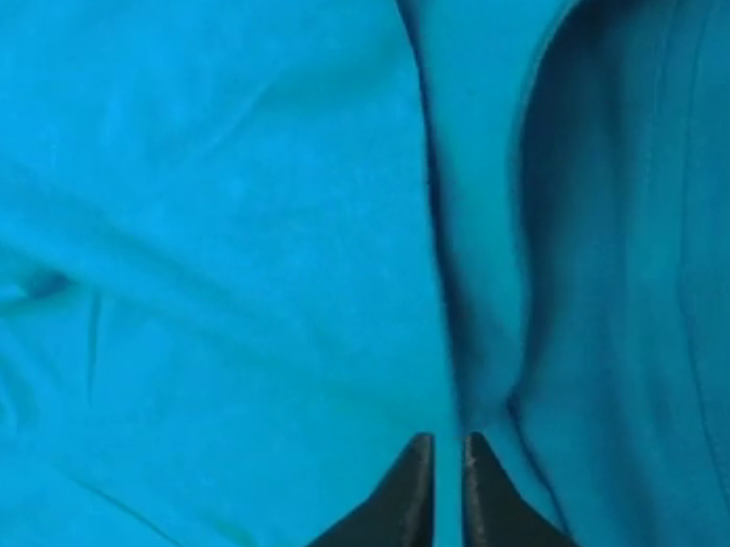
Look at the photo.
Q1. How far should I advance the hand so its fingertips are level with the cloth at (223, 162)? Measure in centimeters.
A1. 7 cm

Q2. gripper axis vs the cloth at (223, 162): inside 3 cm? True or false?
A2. false

